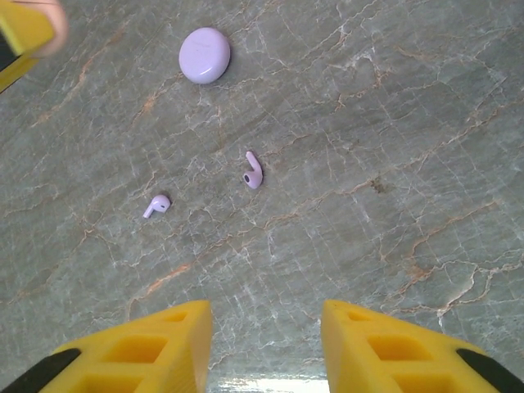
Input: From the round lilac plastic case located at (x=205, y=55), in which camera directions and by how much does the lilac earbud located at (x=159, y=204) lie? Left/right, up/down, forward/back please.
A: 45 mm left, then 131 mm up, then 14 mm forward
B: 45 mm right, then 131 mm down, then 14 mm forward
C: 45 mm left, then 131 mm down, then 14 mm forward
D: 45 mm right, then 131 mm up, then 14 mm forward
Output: C: 45 mm left, then 131 mm down, then 14 mm forward
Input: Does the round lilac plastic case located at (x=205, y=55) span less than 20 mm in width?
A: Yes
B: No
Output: B: No
